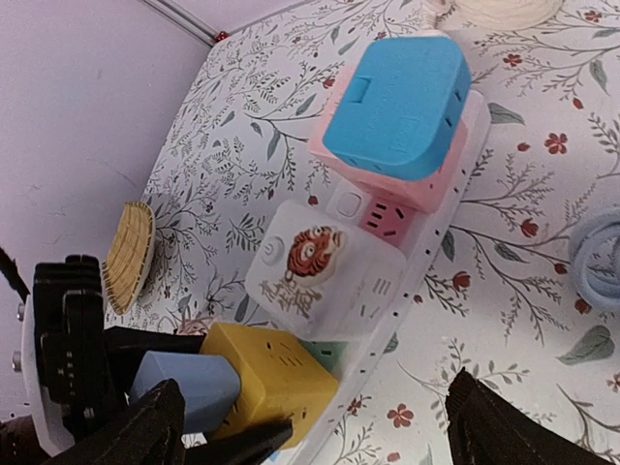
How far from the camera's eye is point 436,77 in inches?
4.49

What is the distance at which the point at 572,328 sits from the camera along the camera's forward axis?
0.14m

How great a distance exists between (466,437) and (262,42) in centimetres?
53.0

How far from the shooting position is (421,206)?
0.560ft

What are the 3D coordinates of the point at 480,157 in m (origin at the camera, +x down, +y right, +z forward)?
(-0.049, 0.113, 0.199)

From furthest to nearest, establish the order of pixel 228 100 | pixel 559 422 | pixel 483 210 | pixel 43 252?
pixel 43 252
pixel 228 100
pixel 483 210
pixel 559 422

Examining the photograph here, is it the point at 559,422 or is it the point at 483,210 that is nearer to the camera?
the point at 559,422

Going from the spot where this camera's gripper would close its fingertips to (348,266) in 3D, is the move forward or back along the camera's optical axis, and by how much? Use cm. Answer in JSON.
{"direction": "forward", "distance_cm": 5.0}

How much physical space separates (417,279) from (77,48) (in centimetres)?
68.1

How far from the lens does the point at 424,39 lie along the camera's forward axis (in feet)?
0.40

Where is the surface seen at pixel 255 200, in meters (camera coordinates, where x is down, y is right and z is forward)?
(-0.031, -0.058, 0.334)

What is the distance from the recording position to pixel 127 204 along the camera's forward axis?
514 mm

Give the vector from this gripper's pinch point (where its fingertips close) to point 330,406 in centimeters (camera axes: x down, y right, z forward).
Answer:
(5.5, 1.0, 8.8)

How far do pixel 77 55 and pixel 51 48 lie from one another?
57 millimetres

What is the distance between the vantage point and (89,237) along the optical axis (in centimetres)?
55.7

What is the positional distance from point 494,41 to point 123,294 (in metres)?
0.56

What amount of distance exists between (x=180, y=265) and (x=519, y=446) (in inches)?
15.85

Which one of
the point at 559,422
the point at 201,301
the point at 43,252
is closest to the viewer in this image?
the point at 559,422

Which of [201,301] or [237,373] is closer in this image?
[237,373]

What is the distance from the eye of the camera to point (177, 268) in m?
0.40

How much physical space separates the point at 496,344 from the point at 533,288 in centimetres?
3.8

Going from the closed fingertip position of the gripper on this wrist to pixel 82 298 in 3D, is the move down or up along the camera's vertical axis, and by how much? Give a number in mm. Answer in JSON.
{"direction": "up", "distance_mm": 32}

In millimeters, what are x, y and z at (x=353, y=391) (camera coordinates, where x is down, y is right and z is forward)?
(105, 27, 197)

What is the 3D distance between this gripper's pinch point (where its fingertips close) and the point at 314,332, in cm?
4.9

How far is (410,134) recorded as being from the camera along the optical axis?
11.7cm

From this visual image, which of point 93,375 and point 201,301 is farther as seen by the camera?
point 201,301

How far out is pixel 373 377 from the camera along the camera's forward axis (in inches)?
7.95
